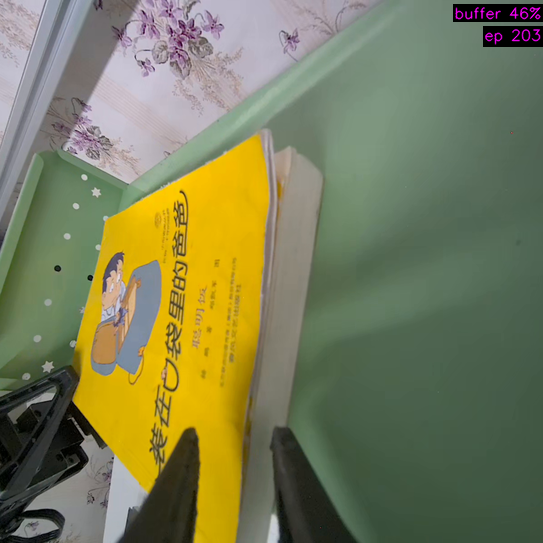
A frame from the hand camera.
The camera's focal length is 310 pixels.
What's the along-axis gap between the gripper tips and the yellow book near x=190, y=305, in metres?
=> Close to 0.057 meters.
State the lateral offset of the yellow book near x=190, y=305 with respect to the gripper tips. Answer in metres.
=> It's 0.017 meters to the left.
